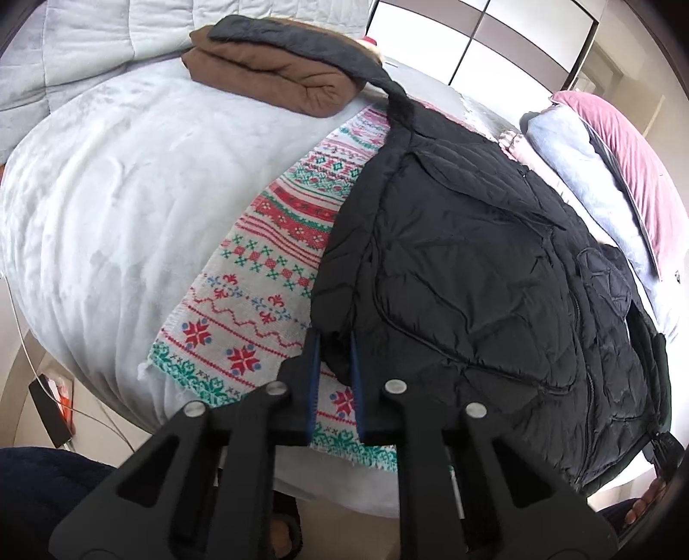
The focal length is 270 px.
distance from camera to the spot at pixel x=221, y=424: 6.4 centimetres
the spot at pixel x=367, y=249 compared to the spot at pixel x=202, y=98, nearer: the spot at pixel x=367, y=249
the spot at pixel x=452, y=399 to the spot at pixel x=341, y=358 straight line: 6.7 centimetres
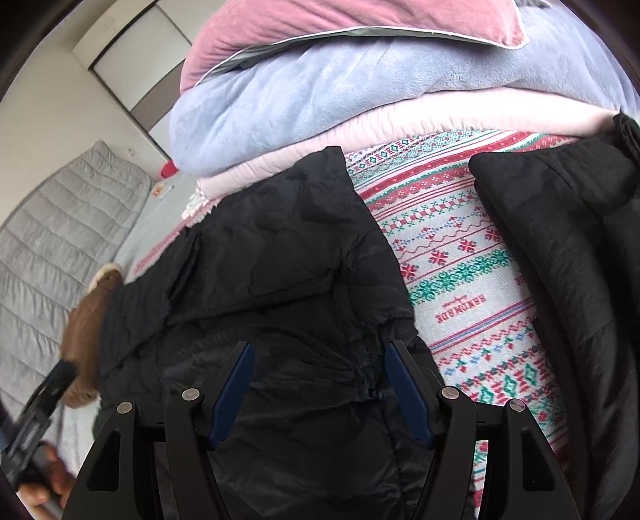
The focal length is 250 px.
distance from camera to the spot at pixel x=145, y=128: 146.5 centimetres
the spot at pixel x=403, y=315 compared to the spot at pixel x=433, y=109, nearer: the spot at pixel x=403, y=315
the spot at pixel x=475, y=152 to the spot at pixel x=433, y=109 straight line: 8.2 centimetres
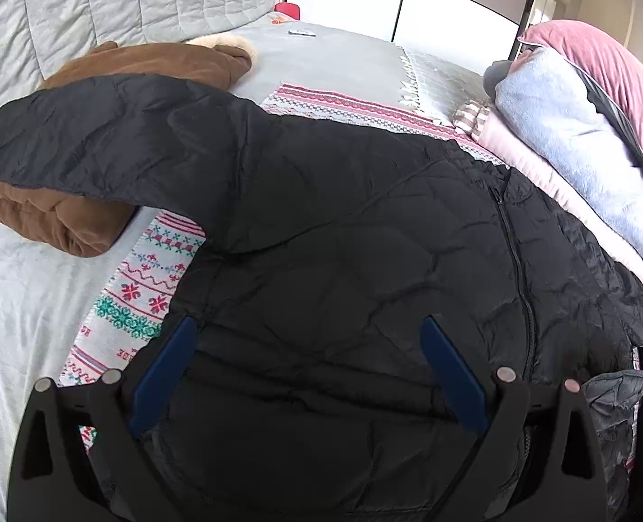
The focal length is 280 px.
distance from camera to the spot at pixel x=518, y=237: 26.1 centimetres
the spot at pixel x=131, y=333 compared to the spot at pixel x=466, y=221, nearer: the spot at pixel x=131, y=333
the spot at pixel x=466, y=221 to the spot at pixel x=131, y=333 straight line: 31.1 centimetres
